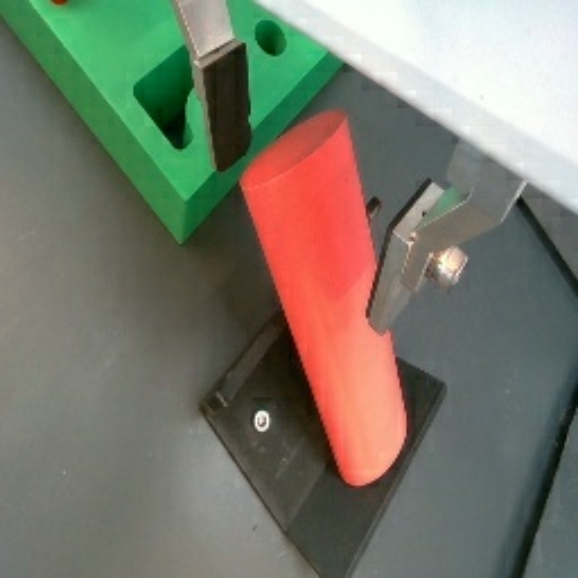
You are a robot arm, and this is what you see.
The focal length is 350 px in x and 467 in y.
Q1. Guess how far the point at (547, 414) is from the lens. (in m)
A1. 0.306 meters

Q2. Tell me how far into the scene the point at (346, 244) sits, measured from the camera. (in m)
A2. 0.149 meters

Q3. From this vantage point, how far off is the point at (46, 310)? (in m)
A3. 0.200 meters

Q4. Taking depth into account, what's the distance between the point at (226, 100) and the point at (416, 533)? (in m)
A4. 0.240 meters

